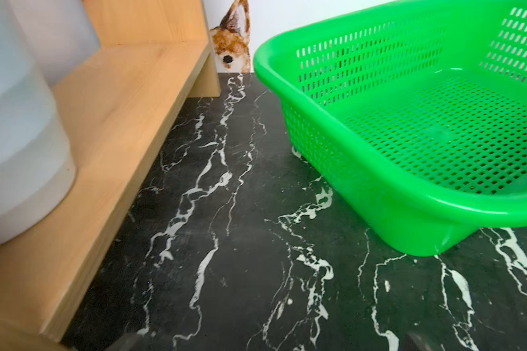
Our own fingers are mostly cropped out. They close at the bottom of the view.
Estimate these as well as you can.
Would the hand remain short of the green basket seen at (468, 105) following a 21 cm forward move along its axis? Return a boolean.
True
Looking at this frame, should the TCP go left to align with the green basket? Return a boolean.
False
In the wrist-mounted camera's picture, how far above or below the tool's aim does the green basket appear (cm)? Digits only. Use signs: + is up.
2.7
